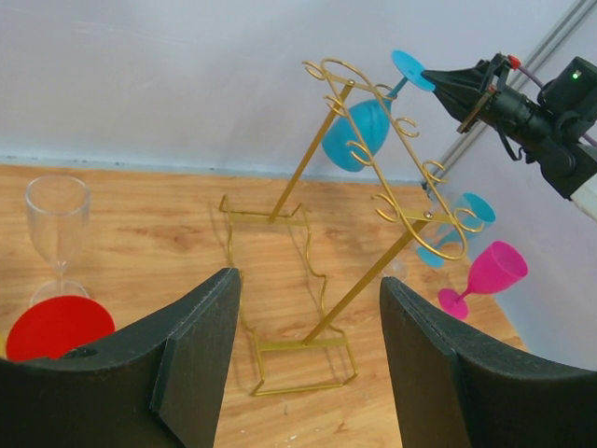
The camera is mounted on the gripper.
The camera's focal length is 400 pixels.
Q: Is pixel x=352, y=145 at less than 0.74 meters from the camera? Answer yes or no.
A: yes
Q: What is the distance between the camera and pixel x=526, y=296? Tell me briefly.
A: Pixel x=526, y=296 has a depth from the camera of 0.91 meters.
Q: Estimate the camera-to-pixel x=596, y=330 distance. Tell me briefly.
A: From the lens, pixel x=596, y=330 is about 0.79 meters away.
